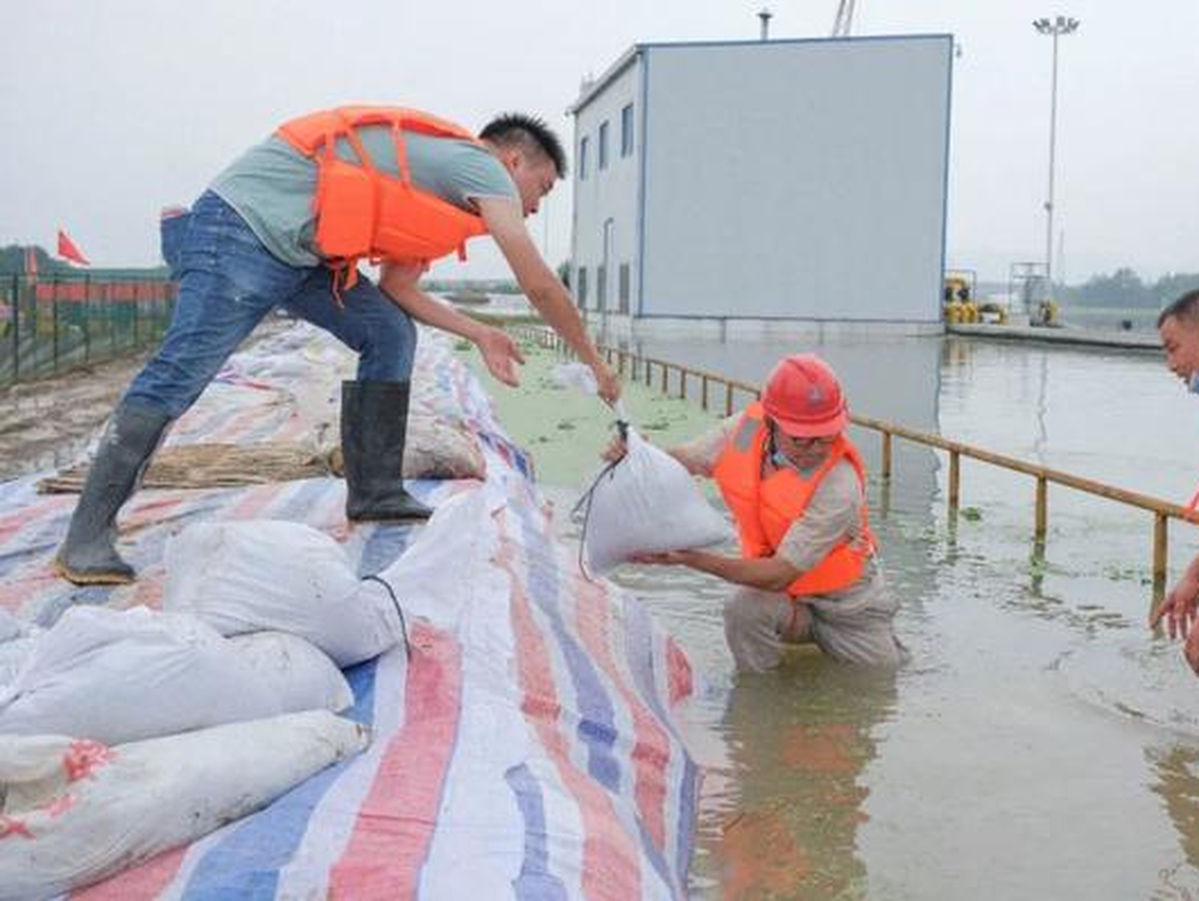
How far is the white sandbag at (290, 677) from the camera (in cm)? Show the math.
Opposite edges: (226, 639), (353, 704)
True span ≈ 27.6 cm
Span in the image = √((353 - 226)² + (704 - 639)²) = 143 px
Focal length ≈ 1420 px
Distance = focal length · true span / span in the image = 1420 · 27.6 / 143 = 274.1 cm
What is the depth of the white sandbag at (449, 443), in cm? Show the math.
Opposite edges: (403, 461), (484, 461)
True span ≈ 31.8 cm
Span in the image = 484 - 403 = 81 px
Distance = focal length · true span / span in the image = 1420 · 31.8 / 81 = 557.5 cm
